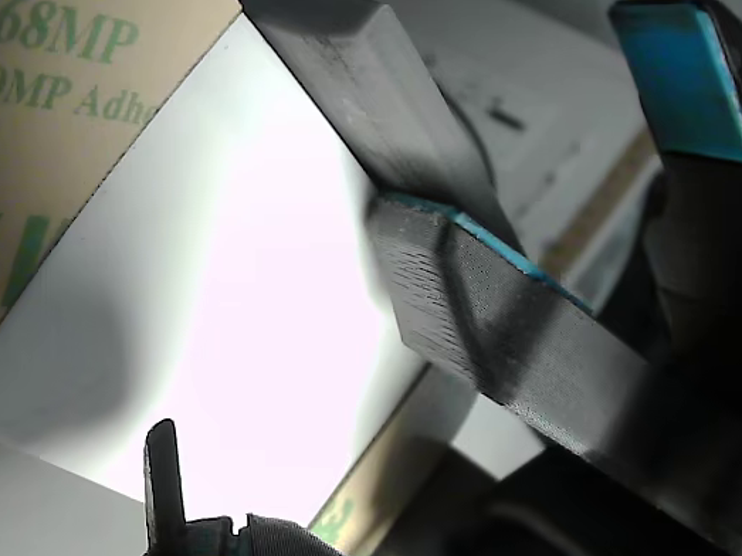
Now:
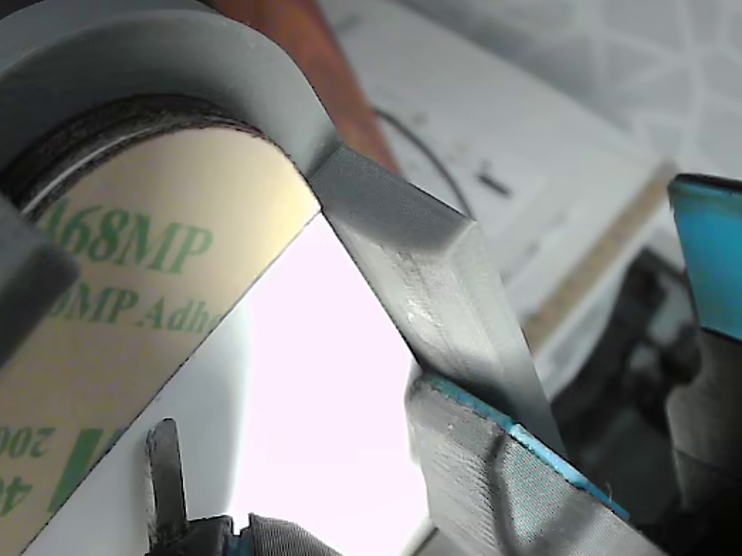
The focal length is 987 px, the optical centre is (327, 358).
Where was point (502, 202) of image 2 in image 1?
[515, 135]
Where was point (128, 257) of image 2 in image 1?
[58, 45]
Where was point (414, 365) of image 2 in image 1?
[368, 182]
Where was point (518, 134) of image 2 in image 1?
[525, 68]
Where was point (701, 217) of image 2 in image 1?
[643, 37]
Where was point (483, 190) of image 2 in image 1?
[494, 124]
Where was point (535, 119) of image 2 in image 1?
[541, 53]
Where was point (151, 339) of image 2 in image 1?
[88, 128]
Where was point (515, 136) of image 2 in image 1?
[523, 71]
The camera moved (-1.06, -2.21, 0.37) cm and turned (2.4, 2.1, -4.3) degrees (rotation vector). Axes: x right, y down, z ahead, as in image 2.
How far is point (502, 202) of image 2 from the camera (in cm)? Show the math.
In image 1: (515, 135)
Lens distortion: too large to triangulate
Estimated depth ≈ 162.5 cm
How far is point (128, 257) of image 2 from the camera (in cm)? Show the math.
In image 1: (58, 45)
Lens distortion: too large to triangulate
Estimated depth ≈ 9.4 cm
